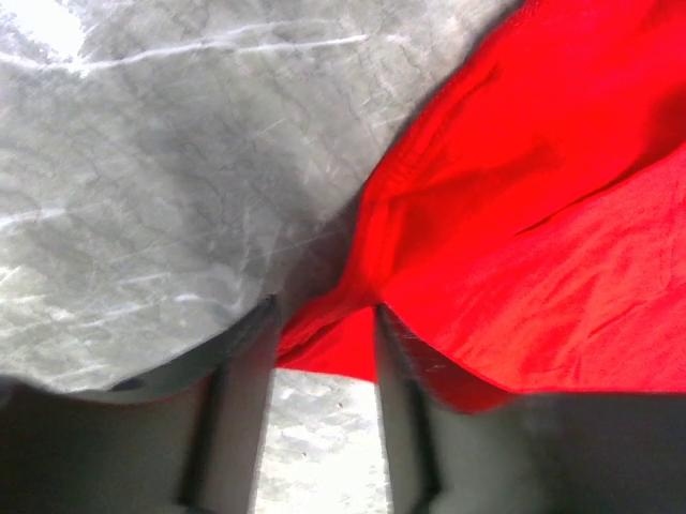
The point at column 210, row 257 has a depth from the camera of 0.144 metres.
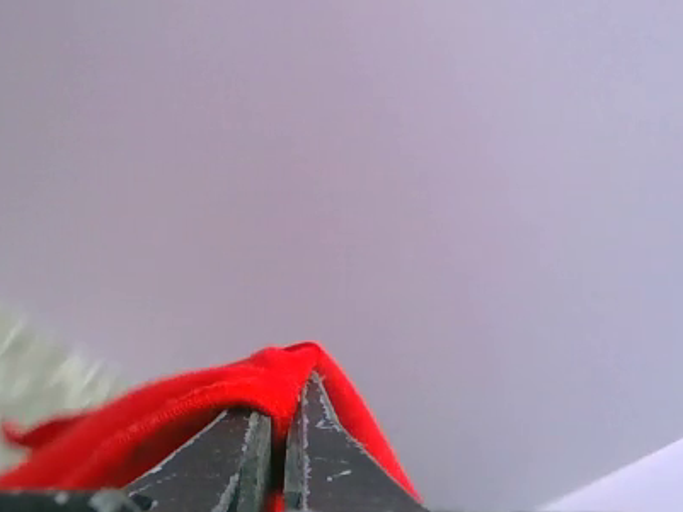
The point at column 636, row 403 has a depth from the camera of 0.915 metres.
